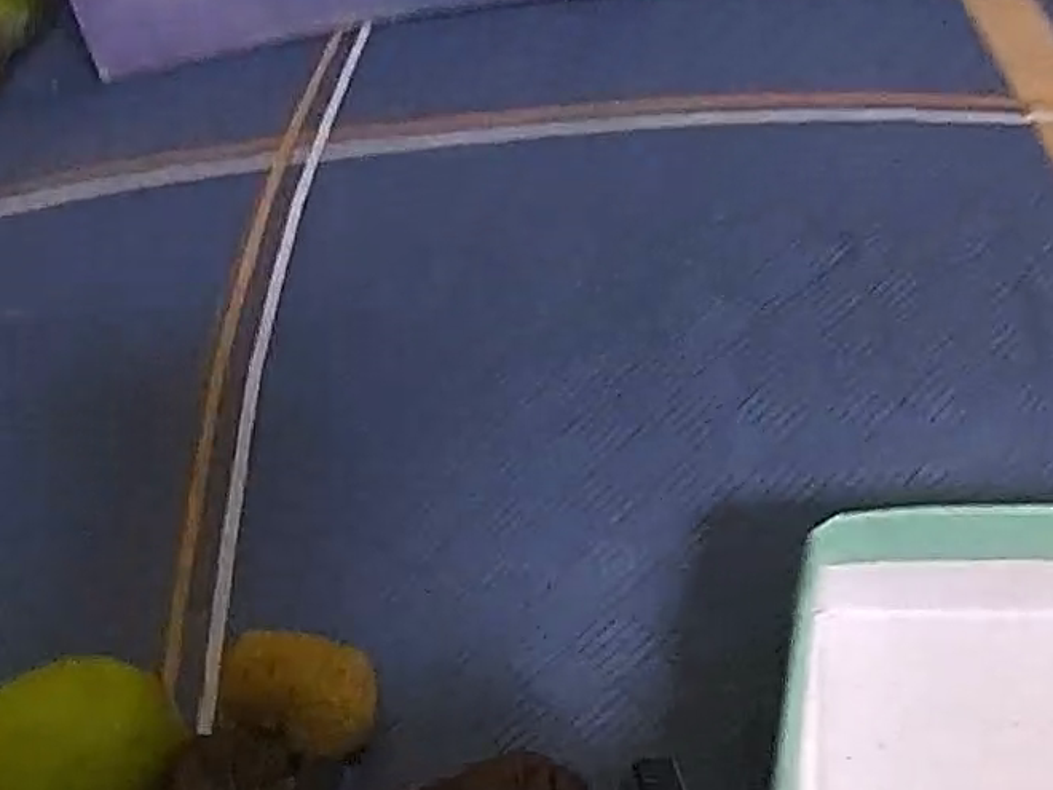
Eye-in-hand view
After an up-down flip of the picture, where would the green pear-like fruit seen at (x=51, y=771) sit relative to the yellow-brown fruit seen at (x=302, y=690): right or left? Left
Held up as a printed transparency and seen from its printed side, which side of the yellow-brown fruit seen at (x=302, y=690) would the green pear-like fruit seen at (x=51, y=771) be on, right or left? Left
